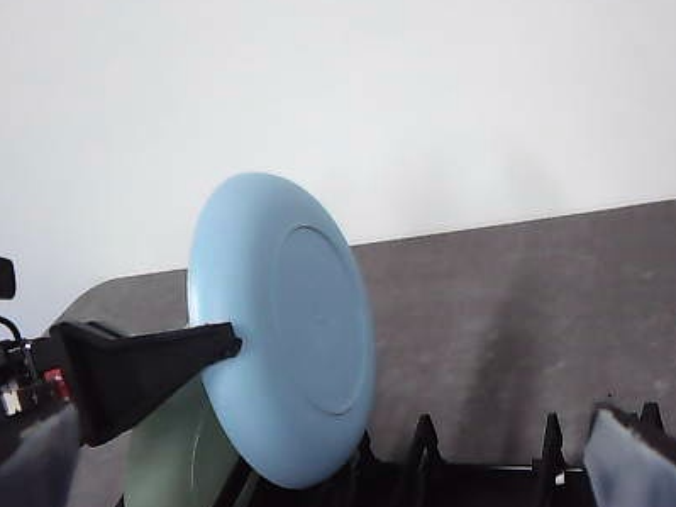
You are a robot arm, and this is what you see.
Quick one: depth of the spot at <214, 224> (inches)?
It's 16.6 in away.

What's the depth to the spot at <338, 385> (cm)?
It's 47.4 cm away.

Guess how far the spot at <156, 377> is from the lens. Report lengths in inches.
Approximately 14.4 in.

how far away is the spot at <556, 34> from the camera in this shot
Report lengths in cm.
The camera is 76.8 cm from the spot at <556, 34>.

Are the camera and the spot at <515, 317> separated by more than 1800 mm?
no

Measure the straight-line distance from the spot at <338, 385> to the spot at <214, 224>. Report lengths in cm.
Straight line: 13.1 cm.

